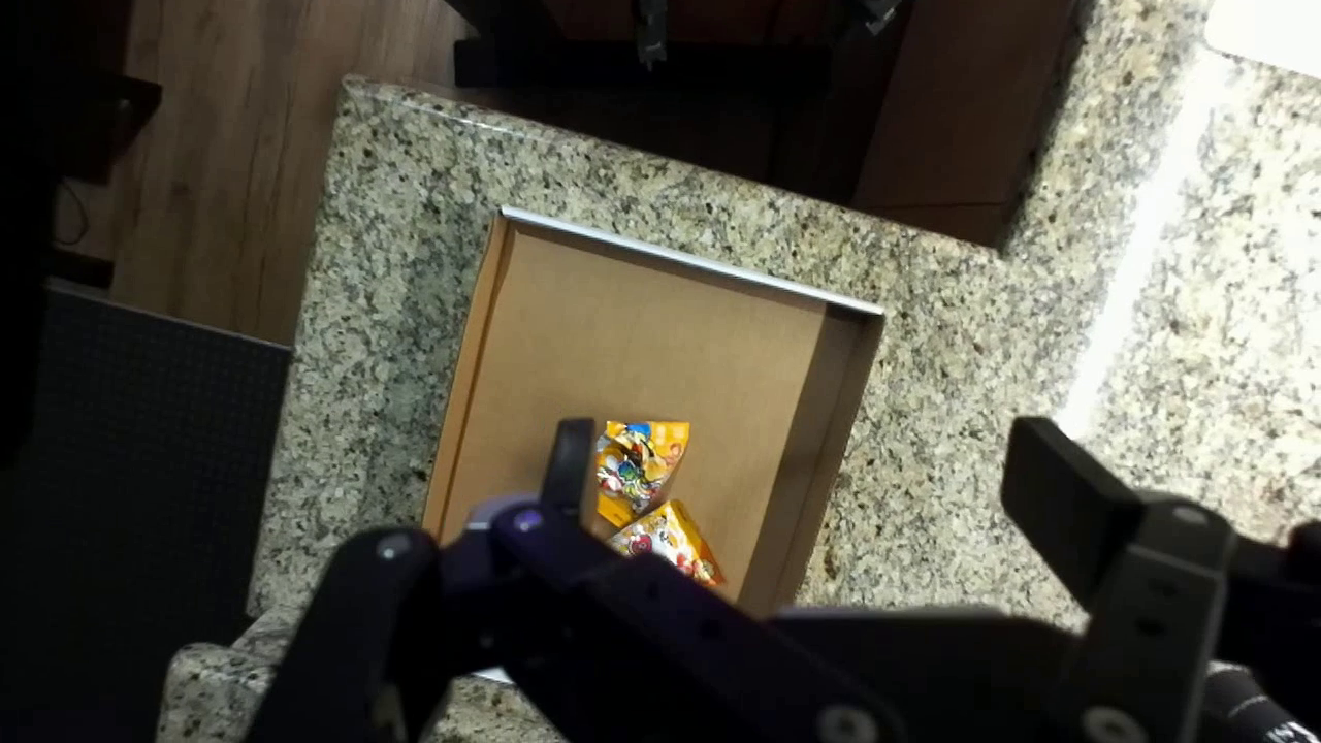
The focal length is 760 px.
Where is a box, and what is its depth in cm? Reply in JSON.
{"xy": [625, 331], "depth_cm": 64.7}
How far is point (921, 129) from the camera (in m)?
1.003
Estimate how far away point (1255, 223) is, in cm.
61.2
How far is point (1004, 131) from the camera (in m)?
0.699
